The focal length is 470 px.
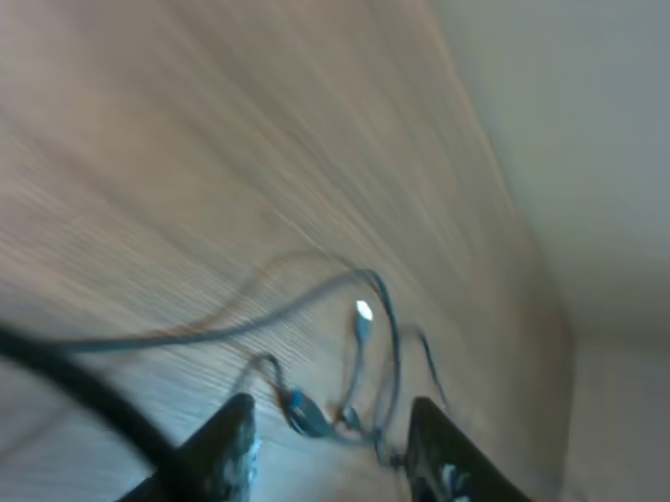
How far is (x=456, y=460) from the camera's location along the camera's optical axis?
0.066m

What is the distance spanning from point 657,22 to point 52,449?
1.685ft

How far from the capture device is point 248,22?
258mm

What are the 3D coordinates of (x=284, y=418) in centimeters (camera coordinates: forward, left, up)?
(28.1, 3.0, -10.1)

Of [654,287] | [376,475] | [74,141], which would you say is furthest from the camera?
[654,287]

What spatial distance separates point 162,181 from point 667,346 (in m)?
1.020

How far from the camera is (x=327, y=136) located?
1.028 feet

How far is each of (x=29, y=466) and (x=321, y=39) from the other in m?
0.279

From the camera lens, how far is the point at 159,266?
216 mm

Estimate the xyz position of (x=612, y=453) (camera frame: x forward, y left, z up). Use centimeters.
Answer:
(89.9, -54.1, -39.4)

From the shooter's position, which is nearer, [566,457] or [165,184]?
[165,184]

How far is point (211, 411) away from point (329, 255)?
0.125m

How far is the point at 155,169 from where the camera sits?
214mm

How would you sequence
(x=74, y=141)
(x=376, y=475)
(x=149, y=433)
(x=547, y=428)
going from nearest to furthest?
1. (x=74, y=141)
2. (x=149, y=433)
3. (x=376, y=475)
4. (x=547, y=428)

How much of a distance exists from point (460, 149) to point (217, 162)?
0.320 metres

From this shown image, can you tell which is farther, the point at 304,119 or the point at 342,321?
the point at 342,321

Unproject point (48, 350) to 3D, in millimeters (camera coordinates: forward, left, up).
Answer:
(178, 109, -38)

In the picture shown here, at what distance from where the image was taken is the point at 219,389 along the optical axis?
0.242 m

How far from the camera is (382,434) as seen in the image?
0.370m

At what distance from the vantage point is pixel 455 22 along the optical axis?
17.82 inches

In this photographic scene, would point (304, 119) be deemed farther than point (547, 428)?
No

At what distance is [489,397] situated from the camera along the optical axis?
56.3cm

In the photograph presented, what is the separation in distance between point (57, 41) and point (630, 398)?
1089mm
